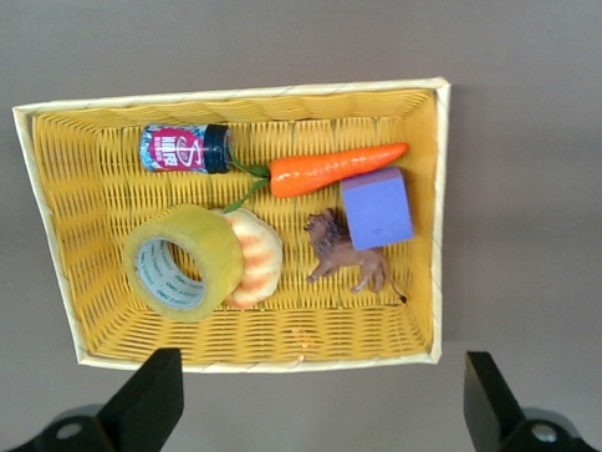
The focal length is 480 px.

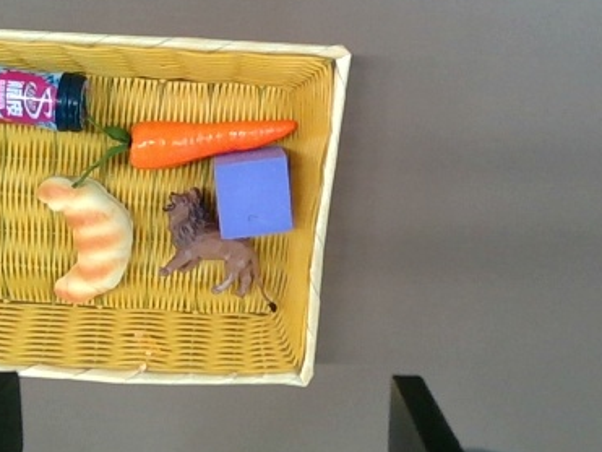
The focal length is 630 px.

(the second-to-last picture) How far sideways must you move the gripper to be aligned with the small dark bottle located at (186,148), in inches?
5.9 inches to the left
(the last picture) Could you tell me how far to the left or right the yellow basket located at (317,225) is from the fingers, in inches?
2.5 inches to the right
